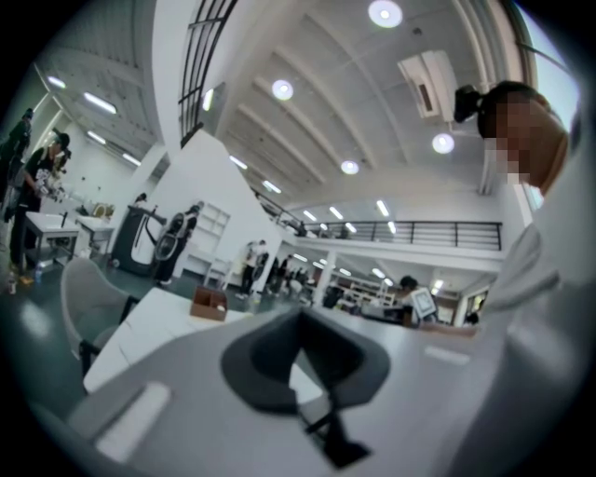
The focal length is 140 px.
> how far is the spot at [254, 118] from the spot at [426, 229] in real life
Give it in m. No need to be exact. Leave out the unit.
7.4
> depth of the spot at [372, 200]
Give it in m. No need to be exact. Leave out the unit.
6.2
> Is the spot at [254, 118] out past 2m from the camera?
yep
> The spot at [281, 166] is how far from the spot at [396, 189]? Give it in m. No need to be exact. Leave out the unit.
5.7
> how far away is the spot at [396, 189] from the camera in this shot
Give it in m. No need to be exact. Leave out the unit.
4.3
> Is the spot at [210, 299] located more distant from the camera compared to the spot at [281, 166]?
nope
